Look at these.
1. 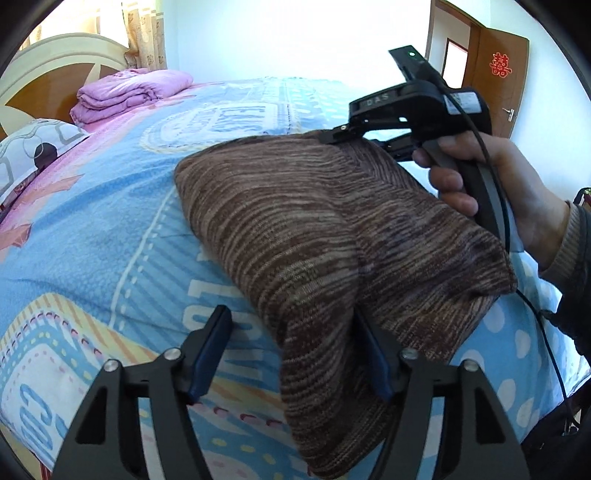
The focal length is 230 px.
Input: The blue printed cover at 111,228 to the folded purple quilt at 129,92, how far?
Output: 84 cm
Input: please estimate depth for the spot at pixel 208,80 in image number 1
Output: 164 cm
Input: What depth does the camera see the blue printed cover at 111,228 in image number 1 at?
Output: 15 cm
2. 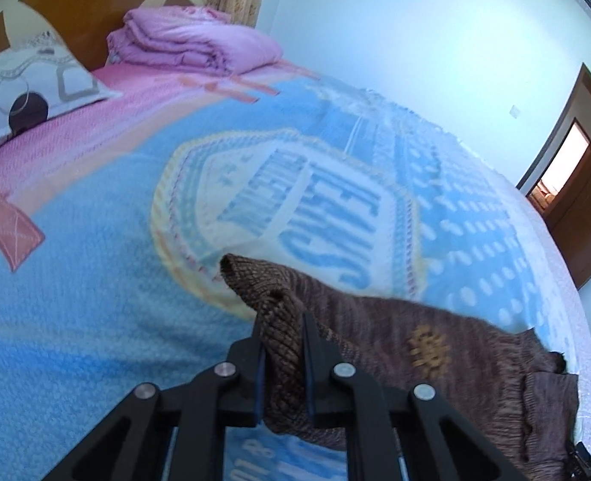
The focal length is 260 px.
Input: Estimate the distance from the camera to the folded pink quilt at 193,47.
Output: 53 cm
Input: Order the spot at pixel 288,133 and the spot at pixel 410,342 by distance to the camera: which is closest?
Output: the spot at pixel 410,342
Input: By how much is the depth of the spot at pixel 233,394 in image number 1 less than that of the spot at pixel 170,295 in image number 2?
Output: 7 cm
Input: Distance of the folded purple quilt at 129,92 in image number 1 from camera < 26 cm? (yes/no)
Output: no
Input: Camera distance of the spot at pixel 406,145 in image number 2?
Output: 57 cm
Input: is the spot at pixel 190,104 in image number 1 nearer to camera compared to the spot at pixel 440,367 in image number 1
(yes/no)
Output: no
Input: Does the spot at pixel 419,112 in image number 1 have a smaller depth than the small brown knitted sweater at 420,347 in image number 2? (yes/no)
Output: yes
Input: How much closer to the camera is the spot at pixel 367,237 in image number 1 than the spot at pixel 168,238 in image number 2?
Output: 8 cm
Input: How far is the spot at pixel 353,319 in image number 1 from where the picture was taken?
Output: 10 cm
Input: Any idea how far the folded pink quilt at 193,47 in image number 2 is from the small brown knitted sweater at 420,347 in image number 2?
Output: 80 cm
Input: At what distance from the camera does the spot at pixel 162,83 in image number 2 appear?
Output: 43 cm
